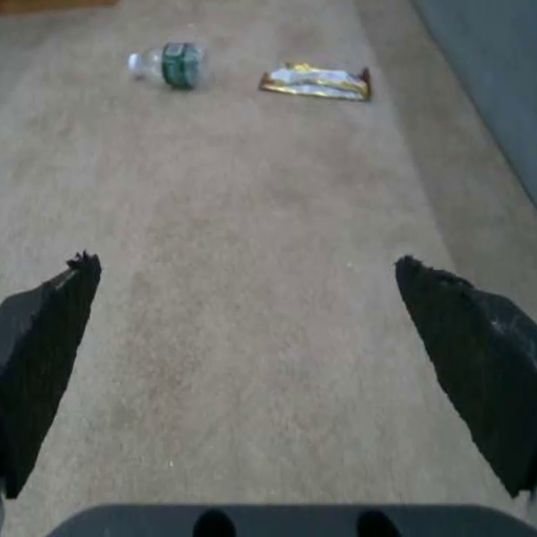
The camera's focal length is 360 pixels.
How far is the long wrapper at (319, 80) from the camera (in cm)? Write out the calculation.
Physical span ≈ 20.0 cm
Endpoints: (262, 76), (369, 85)
Span in pixels = √((369 - 262)² + (85 - 76)²) = 107 px
Distance from the camera = focal length × physical span / span in pixels = 360 × 20.0 / 107 = 67.3 cm
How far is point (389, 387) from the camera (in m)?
0.351
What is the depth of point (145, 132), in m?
0.649
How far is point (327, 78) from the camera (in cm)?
67.8
